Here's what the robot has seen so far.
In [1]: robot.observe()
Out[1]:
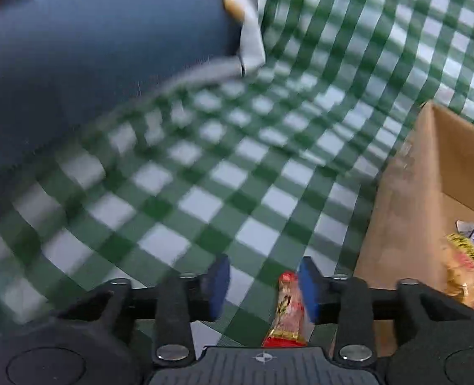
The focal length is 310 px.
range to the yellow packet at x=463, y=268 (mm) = 198
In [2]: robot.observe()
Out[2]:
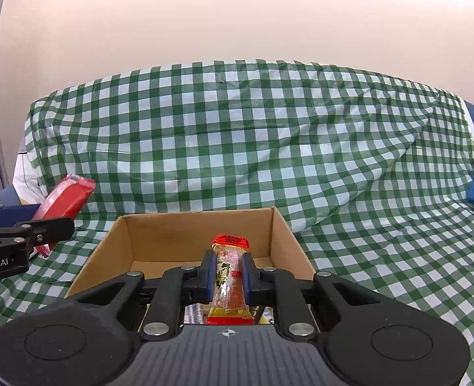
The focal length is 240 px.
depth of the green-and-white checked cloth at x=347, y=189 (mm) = 560
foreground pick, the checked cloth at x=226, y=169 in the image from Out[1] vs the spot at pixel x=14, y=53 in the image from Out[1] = spot at pixel x=14, y=53 in the image from Out[1]
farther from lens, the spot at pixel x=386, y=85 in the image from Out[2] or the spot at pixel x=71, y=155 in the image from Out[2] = spot at pixel x=386, y=85 in the image from Out[2]
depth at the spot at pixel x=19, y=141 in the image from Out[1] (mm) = 235
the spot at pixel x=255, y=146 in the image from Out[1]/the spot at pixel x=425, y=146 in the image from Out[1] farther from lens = spot at pixel x=255, y=146 in the image from Out[1]
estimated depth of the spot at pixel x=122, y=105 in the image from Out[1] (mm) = 353
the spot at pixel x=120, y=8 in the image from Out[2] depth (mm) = 619
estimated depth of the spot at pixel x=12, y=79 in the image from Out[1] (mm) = 203
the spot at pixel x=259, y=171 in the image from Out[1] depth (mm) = 351
